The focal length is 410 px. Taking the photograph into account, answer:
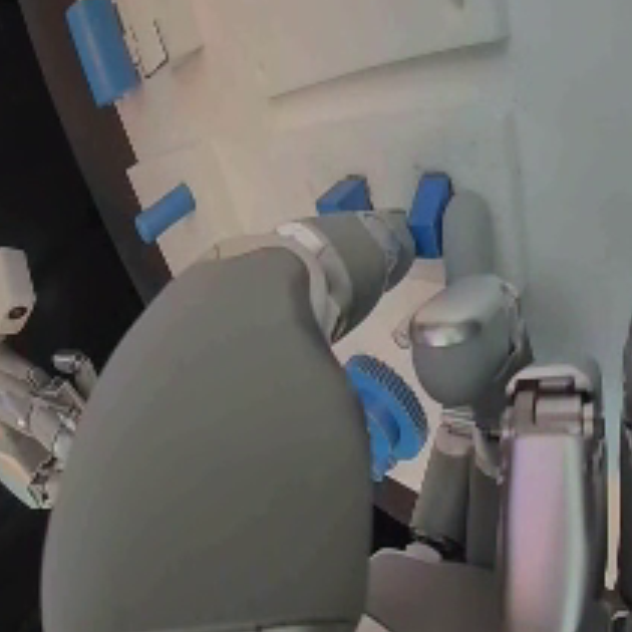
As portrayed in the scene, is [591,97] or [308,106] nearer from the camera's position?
[591,97]

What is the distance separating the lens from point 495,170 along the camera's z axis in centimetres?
10.9

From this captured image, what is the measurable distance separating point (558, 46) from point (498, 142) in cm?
2.8

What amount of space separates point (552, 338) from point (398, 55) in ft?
0.302

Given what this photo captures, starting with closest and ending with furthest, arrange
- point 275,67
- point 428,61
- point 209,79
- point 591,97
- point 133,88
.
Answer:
point 591,97 < point 428,61 < point 275,67 < point 209,79 < point 133,88

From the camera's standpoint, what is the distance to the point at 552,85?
8.9 cm

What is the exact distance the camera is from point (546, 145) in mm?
99

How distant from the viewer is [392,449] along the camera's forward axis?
9.06 inches

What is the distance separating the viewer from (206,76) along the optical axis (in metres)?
0.200

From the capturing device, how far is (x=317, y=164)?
165 millimetres

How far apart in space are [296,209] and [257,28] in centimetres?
6.9

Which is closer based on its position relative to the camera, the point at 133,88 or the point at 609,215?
the point at 609,215

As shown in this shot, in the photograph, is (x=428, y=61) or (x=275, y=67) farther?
(x=275, y=67)

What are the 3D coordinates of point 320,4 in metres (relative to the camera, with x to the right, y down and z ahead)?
(-0.001, -0.081, 0.121)

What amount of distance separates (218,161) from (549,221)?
0.590 ft

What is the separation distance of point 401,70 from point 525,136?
0.141ft

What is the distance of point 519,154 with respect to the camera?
10.6 cm

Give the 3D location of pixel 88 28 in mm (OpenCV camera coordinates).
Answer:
(-148, -141, 220)

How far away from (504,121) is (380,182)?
0.051m

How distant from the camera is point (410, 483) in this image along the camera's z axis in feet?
0.903

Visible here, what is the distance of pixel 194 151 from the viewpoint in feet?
0.764

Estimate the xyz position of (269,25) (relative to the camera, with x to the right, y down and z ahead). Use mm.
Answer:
(-20, -87, 142)

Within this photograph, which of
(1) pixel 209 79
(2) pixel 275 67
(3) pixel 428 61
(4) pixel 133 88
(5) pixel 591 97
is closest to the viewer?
(5) pixel 591 97
